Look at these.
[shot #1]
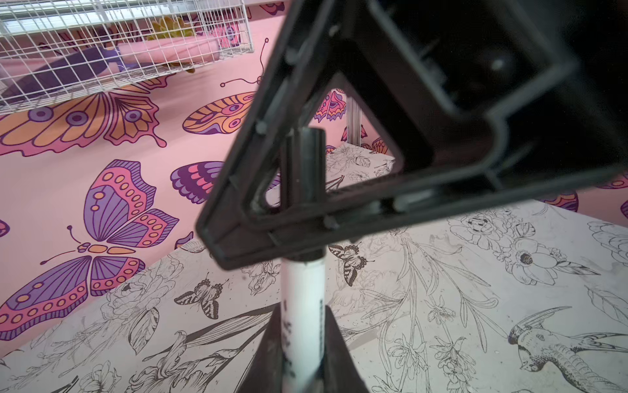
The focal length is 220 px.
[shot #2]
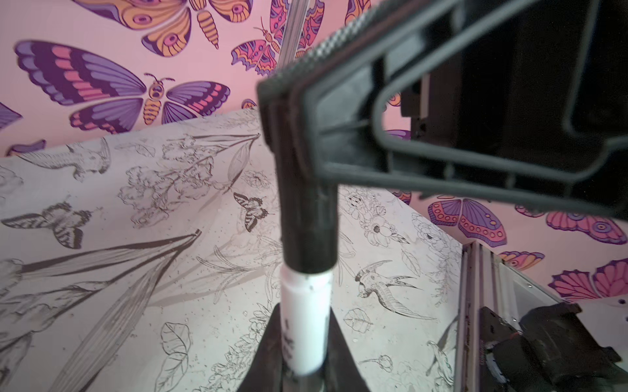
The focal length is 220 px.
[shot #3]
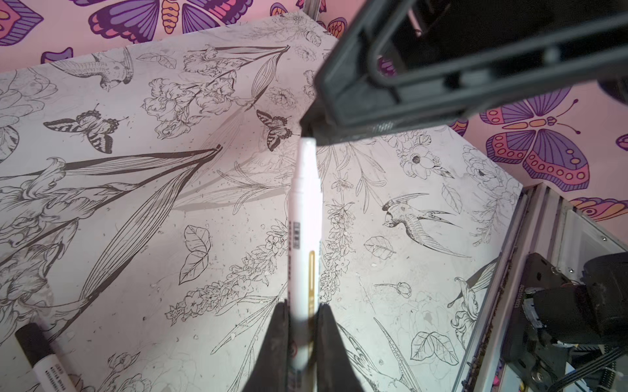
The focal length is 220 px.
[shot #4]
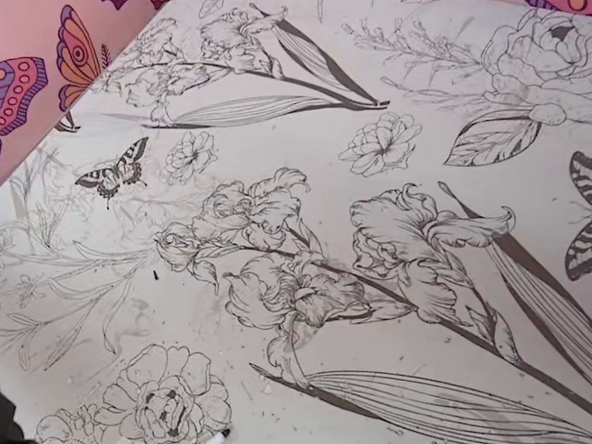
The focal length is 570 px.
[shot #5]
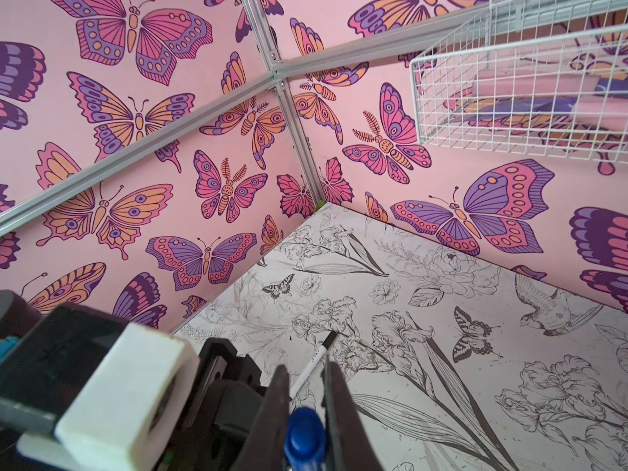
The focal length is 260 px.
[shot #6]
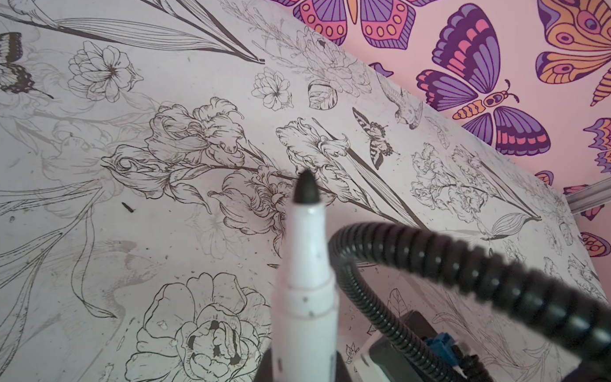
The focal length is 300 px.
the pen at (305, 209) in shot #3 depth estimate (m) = 0.082
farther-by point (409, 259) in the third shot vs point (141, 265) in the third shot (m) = 0.081
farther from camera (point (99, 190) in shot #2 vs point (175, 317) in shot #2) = point (99, 190) in shot #2
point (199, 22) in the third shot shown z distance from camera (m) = 0.484
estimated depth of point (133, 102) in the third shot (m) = 0.350
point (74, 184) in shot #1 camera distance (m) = 0.359
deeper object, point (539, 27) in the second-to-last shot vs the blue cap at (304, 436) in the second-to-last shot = point (539, 27) in the second-to-last shot
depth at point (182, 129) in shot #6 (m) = 0.284
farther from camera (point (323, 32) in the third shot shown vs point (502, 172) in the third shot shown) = point (323, 32) in the third shot shown
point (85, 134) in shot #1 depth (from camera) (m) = 0.349
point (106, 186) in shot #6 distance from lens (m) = 0.229
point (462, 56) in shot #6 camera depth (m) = 0.507
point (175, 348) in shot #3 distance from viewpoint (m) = 0.220
